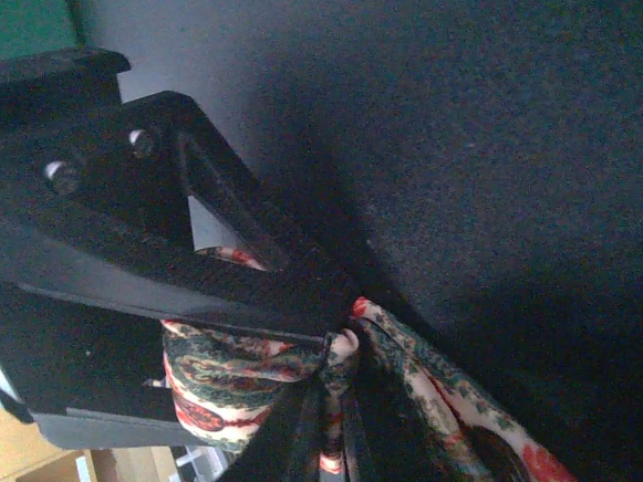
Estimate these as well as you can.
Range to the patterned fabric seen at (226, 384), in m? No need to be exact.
0.09m

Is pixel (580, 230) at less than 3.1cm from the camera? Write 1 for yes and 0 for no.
0

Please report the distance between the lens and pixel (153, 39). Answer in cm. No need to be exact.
18cm

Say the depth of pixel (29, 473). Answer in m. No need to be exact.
2.52m

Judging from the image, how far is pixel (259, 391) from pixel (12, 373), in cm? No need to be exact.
7cm

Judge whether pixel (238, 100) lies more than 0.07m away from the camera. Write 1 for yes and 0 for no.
1

